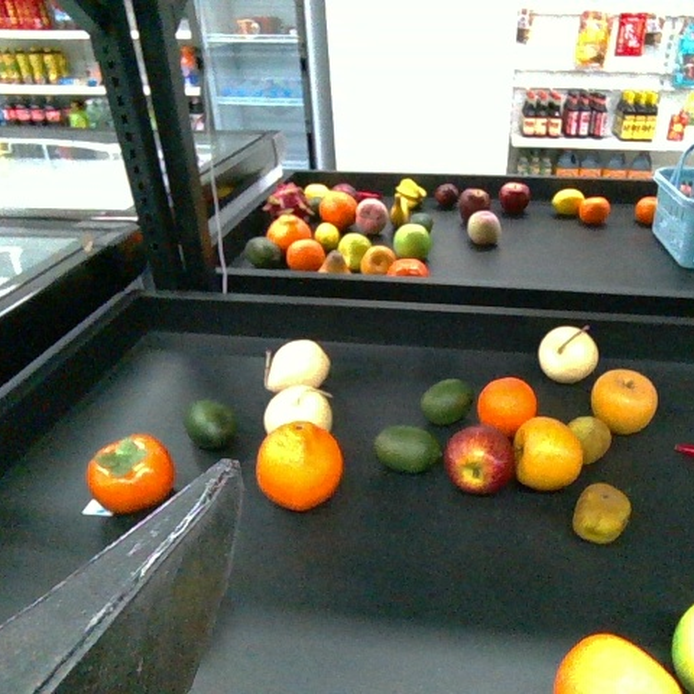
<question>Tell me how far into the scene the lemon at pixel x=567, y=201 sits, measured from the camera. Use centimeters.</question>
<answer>176.9 centimeters</answer>
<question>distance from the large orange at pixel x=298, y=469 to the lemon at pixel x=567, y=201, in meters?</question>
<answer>1.407 meters</answer>
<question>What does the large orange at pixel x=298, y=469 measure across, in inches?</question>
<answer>3.8 inches</answer>
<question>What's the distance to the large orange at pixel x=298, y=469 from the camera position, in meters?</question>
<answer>0.632 meters</answer>
